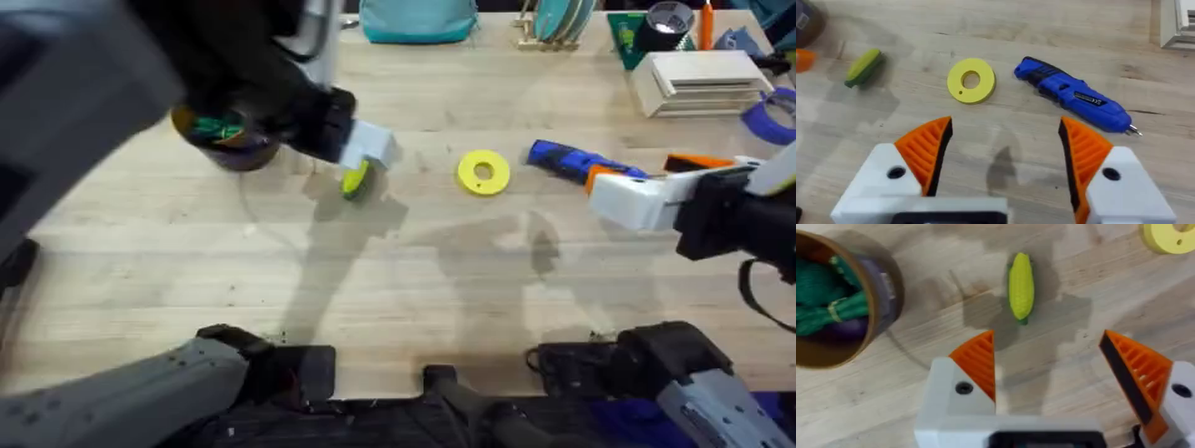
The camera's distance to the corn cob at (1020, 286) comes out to 12 in.
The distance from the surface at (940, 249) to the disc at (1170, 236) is 12 in.
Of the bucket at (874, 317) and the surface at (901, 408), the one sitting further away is the surface at (901, 408).
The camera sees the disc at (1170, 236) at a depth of 12 in.
